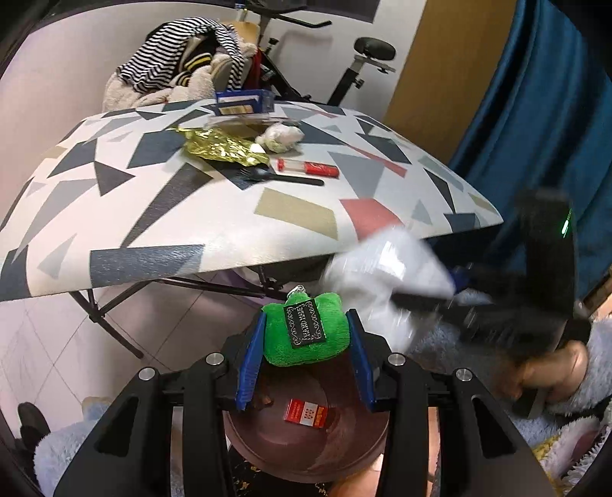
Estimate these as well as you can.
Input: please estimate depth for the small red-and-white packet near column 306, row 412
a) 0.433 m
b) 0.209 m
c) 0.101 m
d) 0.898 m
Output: a
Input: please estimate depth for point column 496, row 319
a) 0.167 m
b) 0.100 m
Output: b
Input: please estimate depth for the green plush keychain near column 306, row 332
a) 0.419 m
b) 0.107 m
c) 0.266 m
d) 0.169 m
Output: b
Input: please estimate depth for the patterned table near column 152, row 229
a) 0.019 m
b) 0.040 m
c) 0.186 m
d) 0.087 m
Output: c
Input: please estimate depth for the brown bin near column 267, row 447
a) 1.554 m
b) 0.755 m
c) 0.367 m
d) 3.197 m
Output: c
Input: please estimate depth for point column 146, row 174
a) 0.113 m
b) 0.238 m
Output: b
